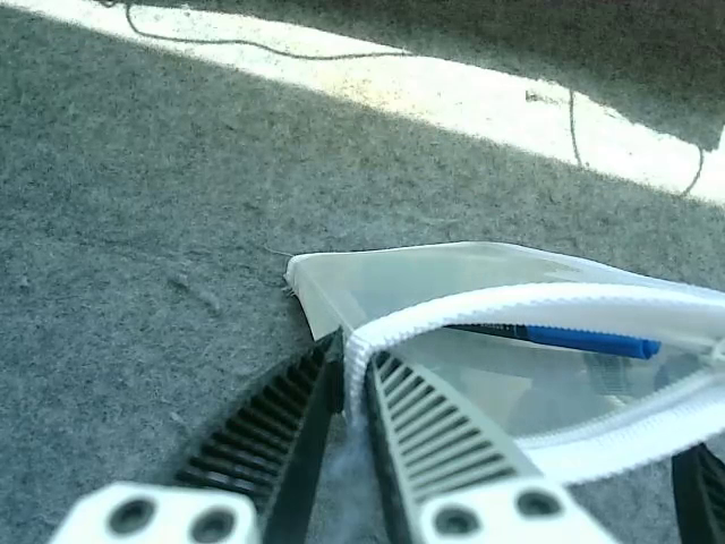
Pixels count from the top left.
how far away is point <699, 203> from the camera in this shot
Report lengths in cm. I'd estimate 35.1 centimeters.
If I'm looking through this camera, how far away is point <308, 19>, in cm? Its depth is about 35.8 centimeters.
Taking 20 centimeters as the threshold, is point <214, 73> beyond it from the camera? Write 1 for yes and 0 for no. 1
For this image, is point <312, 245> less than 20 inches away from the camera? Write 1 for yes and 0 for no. 1
